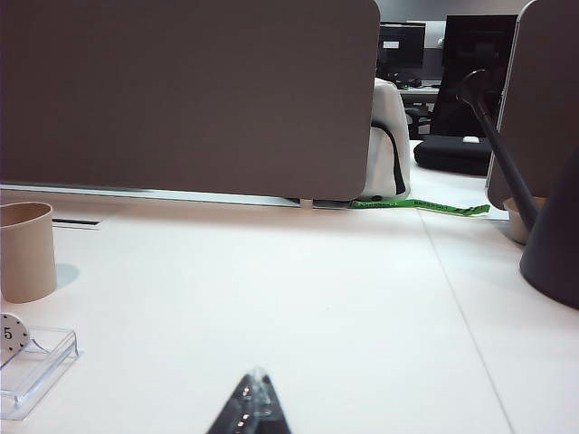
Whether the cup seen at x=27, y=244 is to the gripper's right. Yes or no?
No.

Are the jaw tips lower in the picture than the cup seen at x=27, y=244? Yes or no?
Yes.

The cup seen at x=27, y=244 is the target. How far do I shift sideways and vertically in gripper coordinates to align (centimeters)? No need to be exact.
It's 27 centimeters to the left and 17 centimeters down.

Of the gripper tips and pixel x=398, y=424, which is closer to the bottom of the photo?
Pixel x=398, y=424 is closer to the bottom edge than the gripper tips.

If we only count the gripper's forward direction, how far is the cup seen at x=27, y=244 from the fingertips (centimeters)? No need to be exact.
Around 28 centimeters to go.

